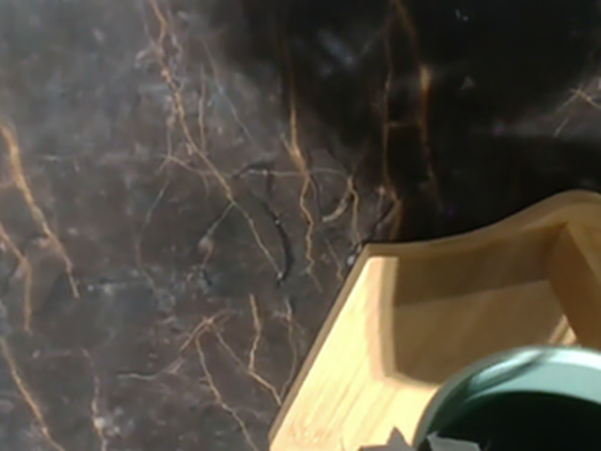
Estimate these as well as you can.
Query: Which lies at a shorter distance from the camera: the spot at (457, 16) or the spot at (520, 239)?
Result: The spot at (457, 16)
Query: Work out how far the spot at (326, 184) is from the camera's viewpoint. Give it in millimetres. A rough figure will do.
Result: Approx. 333 mm
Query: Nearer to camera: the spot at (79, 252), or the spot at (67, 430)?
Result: The spot at (79, 252)
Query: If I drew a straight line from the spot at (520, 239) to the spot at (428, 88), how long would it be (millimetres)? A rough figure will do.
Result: Approx. 77 mm
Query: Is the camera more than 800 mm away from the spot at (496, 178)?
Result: Nope
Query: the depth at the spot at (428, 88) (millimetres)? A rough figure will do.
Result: Approx. 315 mm
